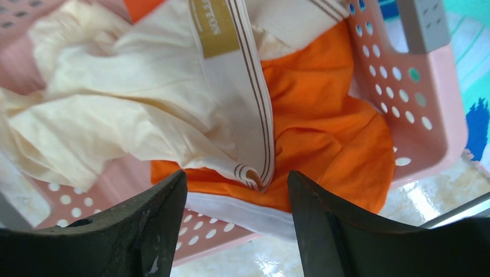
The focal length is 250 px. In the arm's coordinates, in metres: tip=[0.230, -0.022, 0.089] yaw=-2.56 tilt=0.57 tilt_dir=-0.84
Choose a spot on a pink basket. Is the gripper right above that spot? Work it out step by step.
Pink basket: pixel (407, 82)
Going straight down, the gripper lands at: (239, 170)
Offset right in the image ≈ 0.094 m
Offset up in the image ≈ 0.054 m
Image right, in the arm's axes = (cos(yaw), sin(yaw)) = (cos(-2.56), sin(-2.56)) = (-0.836, -0.549)
Image up, in the arm's axes = (-sin(yaw), cos(yaw)) = (0.549, -0.836)
Move = offset right × image right + offset up × image up = 0.094 × (-0.836, -0.549) + 0.054 × (0.549, -0.836) = (-0.049, -0.097) m
New position = tip + move = (0.230, -0.022) + (-0.049, -0.097) = (0.181, -0.119) m
Length of the move = √((-0.049)² + (-0.097)²) = 0.109 m
Lined up (within 0.02 m)? 0.109 ≥ 0.02, so no
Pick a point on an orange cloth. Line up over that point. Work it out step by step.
Orange cloth: pixel (334, 144)
Going straight down, the gripper lands at: (239, 170)
Offset right in the image ≈ 0.057 m
Offset up in the image ≈ 0.016 m
Image right, in the arm's axes = (cos(yaw), sin(yaw)) = (cos(-2.56), sin(-2.56)) = (-0.836, -0.549)
Image up, in the arm's axes = (-sin(yaw), cos(yaw)) = (0.549, -0.836)
Move = offset right × image right + offset up × image up = 0.057 × (-0.836, -0.549) + 0.016 × (0.549, -0.836) = (-0.039, -0.045) m
New position = tip + move = (0.230, -0.022) + (-0.039, -0.045) = (0.191, -0.067) m
Length of the move = √((-0.039)² + (-0.045)²) = 0.060 m
Already lined up (within 0.02 m)? 0.060 ≥ 0.02, so no
